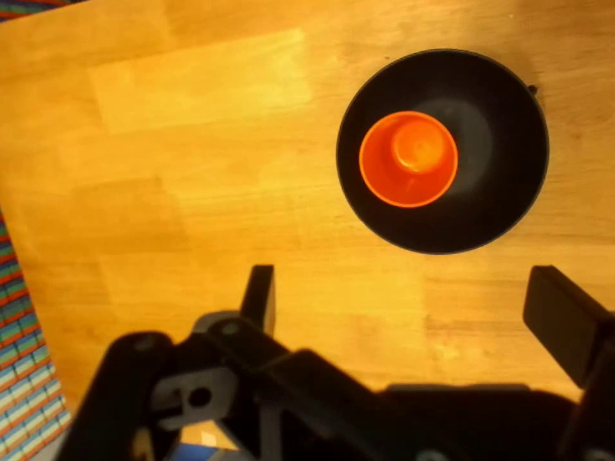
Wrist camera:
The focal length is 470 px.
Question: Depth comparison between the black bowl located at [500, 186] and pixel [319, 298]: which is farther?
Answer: pixel [319, 298]

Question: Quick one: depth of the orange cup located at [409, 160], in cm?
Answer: 46.0

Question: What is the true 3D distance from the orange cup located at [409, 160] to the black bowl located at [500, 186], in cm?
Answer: 8.8

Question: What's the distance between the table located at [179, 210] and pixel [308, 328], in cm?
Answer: 21.2

